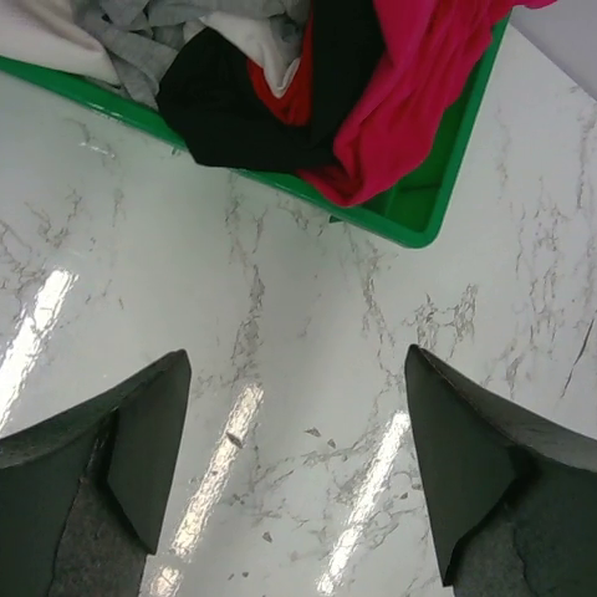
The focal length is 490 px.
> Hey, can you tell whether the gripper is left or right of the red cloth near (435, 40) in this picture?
left
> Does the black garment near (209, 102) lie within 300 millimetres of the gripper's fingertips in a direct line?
yep
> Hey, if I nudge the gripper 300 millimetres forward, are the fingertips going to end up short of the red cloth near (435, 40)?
nope
